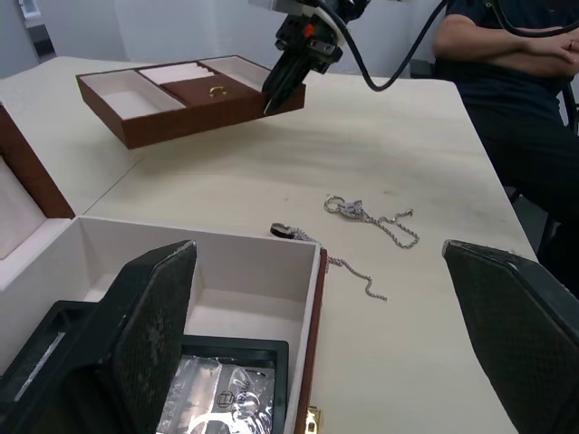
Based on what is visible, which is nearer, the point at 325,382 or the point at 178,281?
the point at 178,281

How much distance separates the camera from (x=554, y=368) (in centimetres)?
6.0

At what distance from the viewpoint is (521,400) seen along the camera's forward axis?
2.72 inches

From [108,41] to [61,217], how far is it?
833 millimetres

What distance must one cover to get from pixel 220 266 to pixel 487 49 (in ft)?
3.151

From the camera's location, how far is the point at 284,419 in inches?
6.74

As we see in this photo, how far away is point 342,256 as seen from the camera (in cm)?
28.8

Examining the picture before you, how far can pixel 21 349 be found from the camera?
0.193m

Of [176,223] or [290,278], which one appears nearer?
[290,278]

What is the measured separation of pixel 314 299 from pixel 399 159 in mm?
269

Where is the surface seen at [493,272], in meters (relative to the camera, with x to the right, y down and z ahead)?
(0.045, 0.012, 0.078)

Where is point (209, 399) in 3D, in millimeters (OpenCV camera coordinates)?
(-43, 98, 190)

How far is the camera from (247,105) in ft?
1.247

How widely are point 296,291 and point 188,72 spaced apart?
35.6cm

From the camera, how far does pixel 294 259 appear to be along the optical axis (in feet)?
0.725

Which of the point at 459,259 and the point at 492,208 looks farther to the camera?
the point at 492,208

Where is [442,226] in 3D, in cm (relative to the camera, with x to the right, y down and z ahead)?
(13.7, 0.9, 31.7)

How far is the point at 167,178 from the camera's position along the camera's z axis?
38.3 centimetres

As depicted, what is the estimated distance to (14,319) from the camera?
19.0 centimetres

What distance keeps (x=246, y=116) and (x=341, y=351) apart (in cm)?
26.5

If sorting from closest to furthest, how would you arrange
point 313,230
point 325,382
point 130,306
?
point 130,306 < point 325,382 < point 313,230

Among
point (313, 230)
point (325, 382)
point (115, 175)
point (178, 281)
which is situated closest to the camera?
point (178, 281)

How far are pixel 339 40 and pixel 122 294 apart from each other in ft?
1.125
